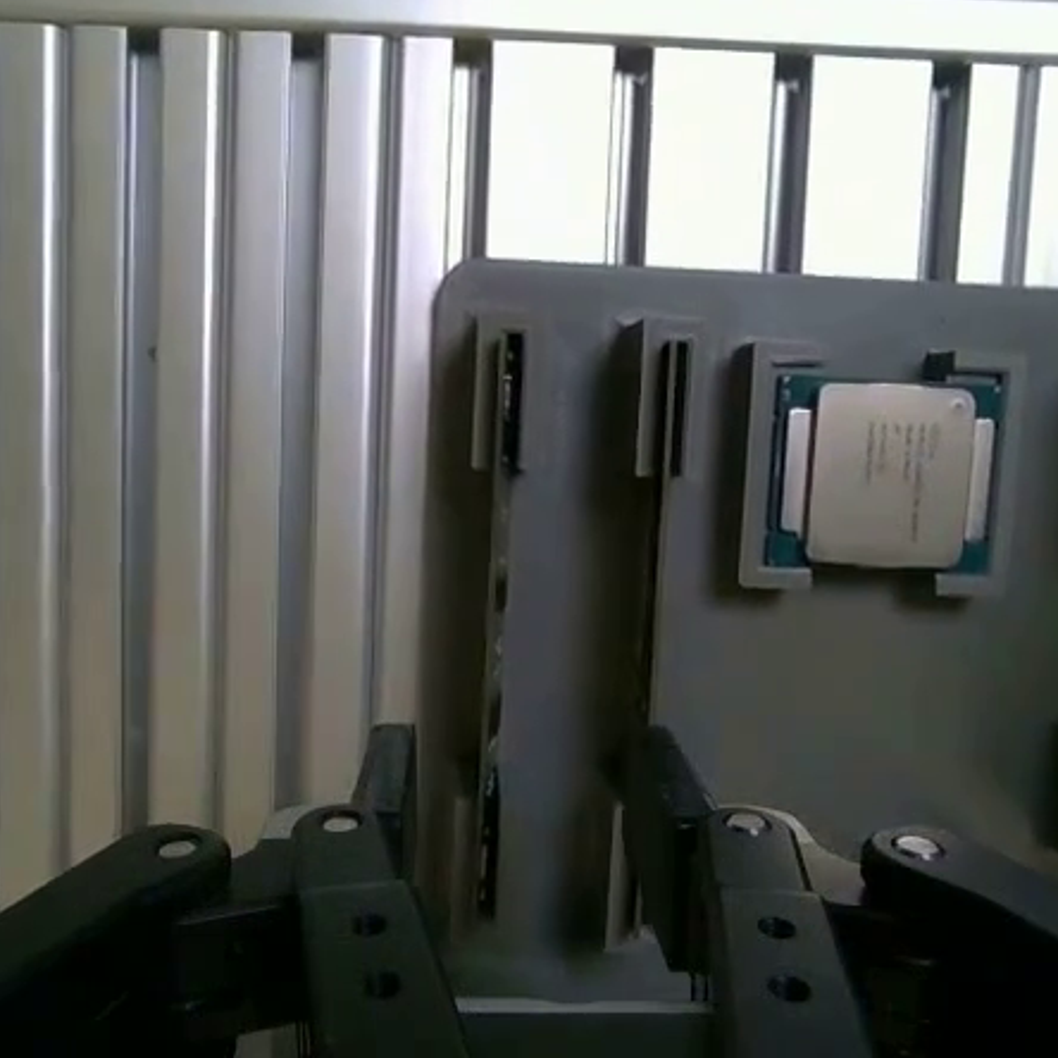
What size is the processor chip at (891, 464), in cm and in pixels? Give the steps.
Real size ≈ 4.2 cm
Edge pixels: (885, 565), (897, 384)
Size in pixels = sqrt((897 - 885)^2 + (565 - 384)^2) = 181 px
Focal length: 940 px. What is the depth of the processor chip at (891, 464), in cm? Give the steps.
Depth = focal length * real size / size in pixels = 940 * 4.2 / 181 = 21.8 cm
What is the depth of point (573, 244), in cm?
23.4
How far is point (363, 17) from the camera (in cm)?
23.0
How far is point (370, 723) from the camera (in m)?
0.242
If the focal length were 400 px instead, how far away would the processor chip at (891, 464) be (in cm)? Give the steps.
Depth = focal length * real size / size in pixels = 400 * 4.2 / 181 = 9.3 cm
